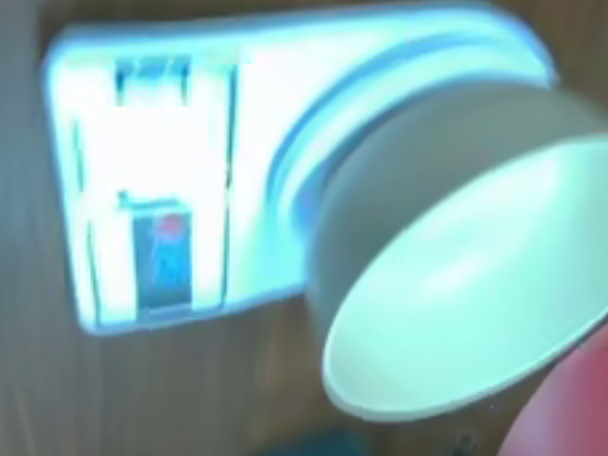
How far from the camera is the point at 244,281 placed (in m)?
0.412

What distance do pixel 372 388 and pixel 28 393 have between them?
0.177 metres

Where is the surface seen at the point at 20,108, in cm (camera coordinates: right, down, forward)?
(-9.7, -4.3, 33.2)

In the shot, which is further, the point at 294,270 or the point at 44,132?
the point at 294,270

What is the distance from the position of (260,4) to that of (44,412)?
0.810ft

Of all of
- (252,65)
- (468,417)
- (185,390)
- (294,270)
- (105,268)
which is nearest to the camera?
(252,65)

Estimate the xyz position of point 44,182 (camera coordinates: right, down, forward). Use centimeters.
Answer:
(-9.7, -1.8, 36.0)

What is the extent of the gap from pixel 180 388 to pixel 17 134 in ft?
0.666

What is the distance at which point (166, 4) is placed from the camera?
0.320 meters

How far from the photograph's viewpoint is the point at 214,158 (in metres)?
0.350

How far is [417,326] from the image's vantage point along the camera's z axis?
1.344ft

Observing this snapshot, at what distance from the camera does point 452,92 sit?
325 mm

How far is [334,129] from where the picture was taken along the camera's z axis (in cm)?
34.0

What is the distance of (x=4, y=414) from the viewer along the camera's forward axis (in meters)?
0.458

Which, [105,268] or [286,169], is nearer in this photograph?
[286,169]

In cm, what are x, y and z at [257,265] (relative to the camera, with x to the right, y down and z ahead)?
(-1.9, 1.7, 40.6)

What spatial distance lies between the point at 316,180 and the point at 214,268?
7.4 centimetres

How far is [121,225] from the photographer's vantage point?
36.6 cm

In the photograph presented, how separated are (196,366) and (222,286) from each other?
0.094m

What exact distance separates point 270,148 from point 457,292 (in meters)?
0.127

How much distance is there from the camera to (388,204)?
0.301m

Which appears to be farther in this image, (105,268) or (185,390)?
(185,390)

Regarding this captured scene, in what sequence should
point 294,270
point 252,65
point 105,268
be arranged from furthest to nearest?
point 294,270, point 105,268, point 252,65
